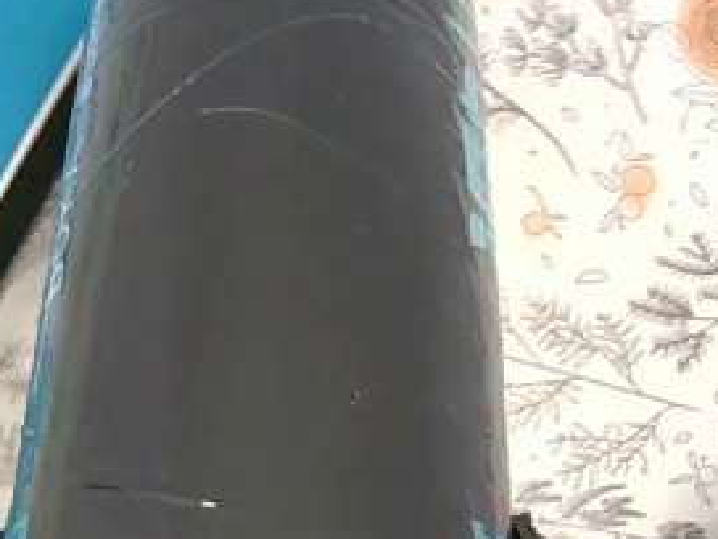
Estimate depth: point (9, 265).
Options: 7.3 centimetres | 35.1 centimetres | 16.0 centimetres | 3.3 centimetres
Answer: 35.1 centimetres
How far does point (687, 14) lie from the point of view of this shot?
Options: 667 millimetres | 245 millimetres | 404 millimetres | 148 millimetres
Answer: 404 millimetres
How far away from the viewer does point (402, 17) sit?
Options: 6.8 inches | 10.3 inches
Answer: 6.8 inches
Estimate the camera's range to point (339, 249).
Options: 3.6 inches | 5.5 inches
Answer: 5.5 inches
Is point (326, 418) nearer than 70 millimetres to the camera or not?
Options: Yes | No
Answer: No
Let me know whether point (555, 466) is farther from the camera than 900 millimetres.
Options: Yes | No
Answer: No
